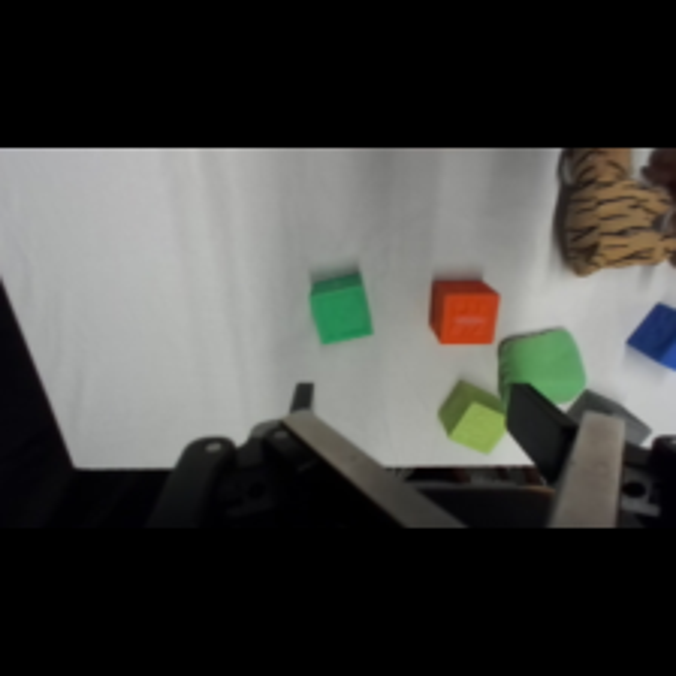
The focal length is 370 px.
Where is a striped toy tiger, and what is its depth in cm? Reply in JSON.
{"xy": [614, 218], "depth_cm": 32.1}
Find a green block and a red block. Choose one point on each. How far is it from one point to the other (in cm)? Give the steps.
Green block: at (342, 312), depth ~ 37.2 cm
Red block: at (463, 312), depth ~ 36.2 cm
Difference across the image ~ 12.0 cm
Depth difference = 37.2 - 36.2 = 1.0 cm
Total distance = sqrt(difference across the image**2 + depth difference**2) = sqrt(12.0**2 + 1.0**2) = 12.0 cm
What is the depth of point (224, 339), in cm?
44.2
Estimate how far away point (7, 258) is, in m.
0.409
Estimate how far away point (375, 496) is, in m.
0.077
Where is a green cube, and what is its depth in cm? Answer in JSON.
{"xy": [550, 363], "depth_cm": 40.1}
